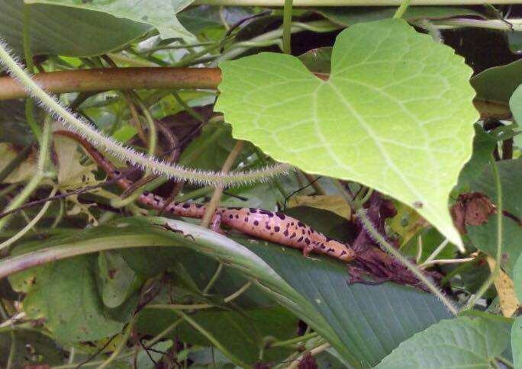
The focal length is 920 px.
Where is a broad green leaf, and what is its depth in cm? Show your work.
Position in the image: (362, 113)
Edges: (220, 84), (472, 136)
Size in pixels = sqrt((472 - 220)^2 + (136 - 84)^2) = 257 px
Real size ≈ 9.2 cm
Depth = focal length * real size / size in pixels = 920 * 9.2 / 257 = 32.9 cm
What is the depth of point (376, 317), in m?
0.434
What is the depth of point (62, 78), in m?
0.406
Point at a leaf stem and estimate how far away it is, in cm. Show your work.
Position in the image: (498, 240)
Edges: (472, 307), (494, 158)
Size in pixels = sqrt((494 - 472)^2 + (307 - 158)^2) = 151 px
Real size ≈ 7.2 cm
Depth = focal length * real size / size in pixels = 920 * 7.2 / 151 = 43.9 cm
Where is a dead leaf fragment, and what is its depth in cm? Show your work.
Position in the image: (504, 290)
Edges: (490, 256), (512, 315)
Size in pixels = sqrt((512 - 490)^2 + (315 - 256)^2) = 63 px
Real size ≈ 3.0 cm
Depth = focal length * real size / size in pixels = 920 * 3.0 / 63 = 43.8 cm
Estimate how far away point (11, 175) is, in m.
0.463
